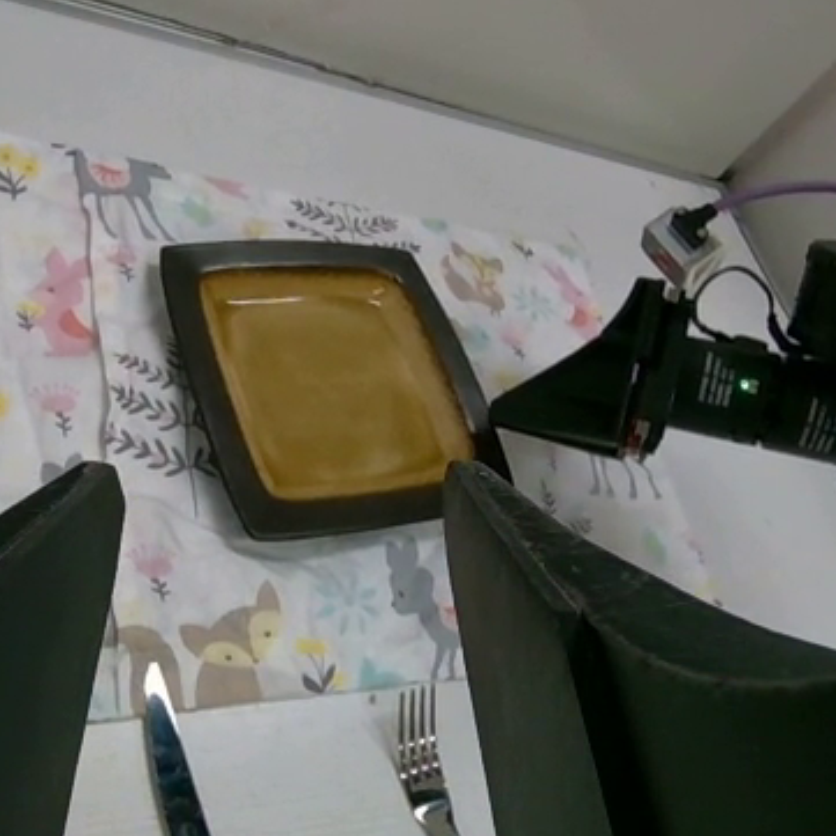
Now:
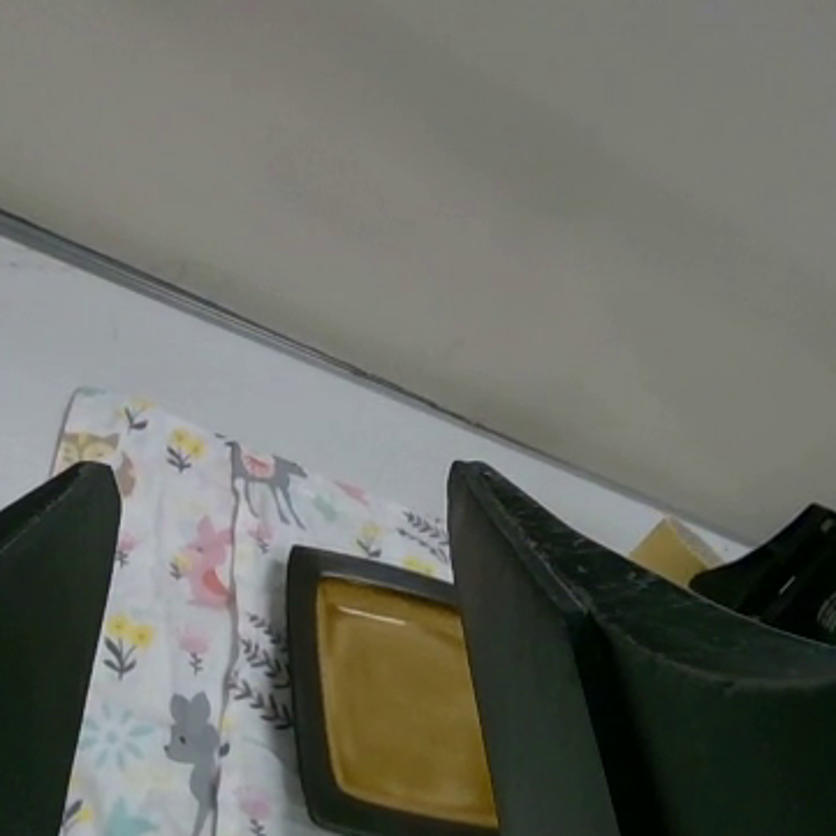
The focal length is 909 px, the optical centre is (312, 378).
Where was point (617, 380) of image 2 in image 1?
[528, 7]
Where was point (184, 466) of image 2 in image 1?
[17, 191]
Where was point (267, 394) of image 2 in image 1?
[113, 85]
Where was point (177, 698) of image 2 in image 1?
[47, 467]
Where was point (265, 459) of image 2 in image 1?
[117, 165]
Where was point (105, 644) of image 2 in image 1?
out of view
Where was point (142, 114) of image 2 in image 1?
out of view
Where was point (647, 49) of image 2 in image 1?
out of view
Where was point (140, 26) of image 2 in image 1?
out of view
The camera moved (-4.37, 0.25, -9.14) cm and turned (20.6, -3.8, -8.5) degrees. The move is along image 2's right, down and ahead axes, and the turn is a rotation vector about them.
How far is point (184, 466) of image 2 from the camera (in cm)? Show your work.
In image 1: (17, 191)
Lens distortion: small
Without the rotation = (17, 191) rotated by (-20.6, 3.8, 8.5) degrees = (92, 485)
Disparity in x = 92 - 184 = -92 px
Pixels from centre = 92 - 312 = -220 px
Depth = (focal length * move right - pixels from centre * move ahead) / disparity = (909 * (-4.37) - (-220) * (-9.14)) / (-92) = (-3972.33 - 2010.8) / (-92) = -5983.13 / (-92) = 65.0 cm
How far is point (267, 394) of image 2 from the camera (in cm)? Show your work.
In image 1: (113, 85)
Lens distortion: small
Without the rotation = (113, 85) rotated by (-20.6, 3.8, 8.5) degrees = (203, 402)
Disparity in x = 203 - 267 = -64 px
Pixels from centre = 203 - 312 = -109 px
Depth = (focal length * move right - pixels from centre * move ahead) / disparity = (909 * (-4.37) - (-109) * (-9.14)) / (-64) = (-3972.33 - 996.26) / (-64) = -4968.59 / (-64) = 77.6 cm
